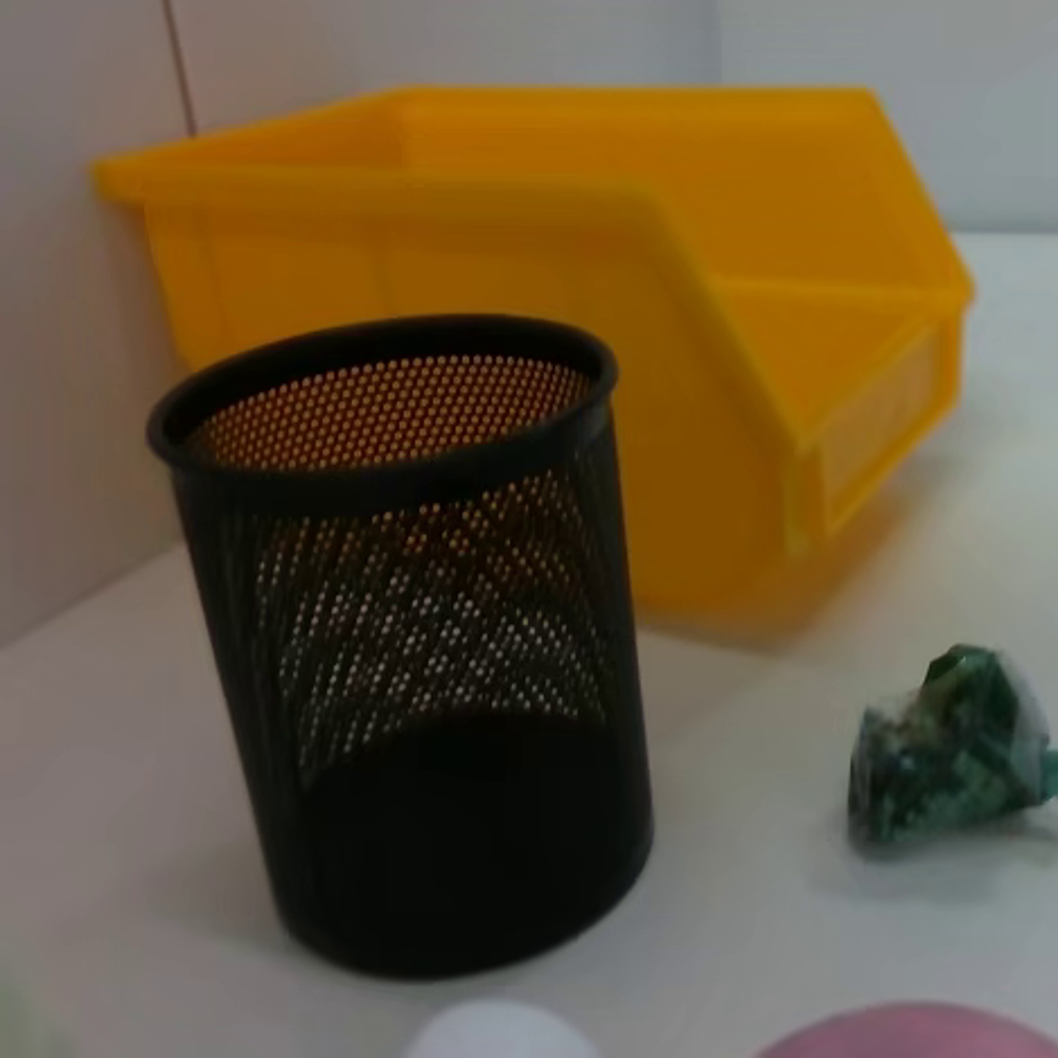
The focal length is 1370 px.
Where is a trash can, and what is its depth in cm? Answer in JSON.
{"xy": [398, 495], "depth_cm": 21.7}
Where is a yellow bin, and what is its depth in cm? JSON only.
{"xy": [750, 240], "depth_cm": 45.2}
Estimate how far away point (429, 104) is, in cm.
48.9
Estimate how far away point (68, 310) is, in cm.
39.6
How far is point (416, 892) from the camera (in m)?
0.250
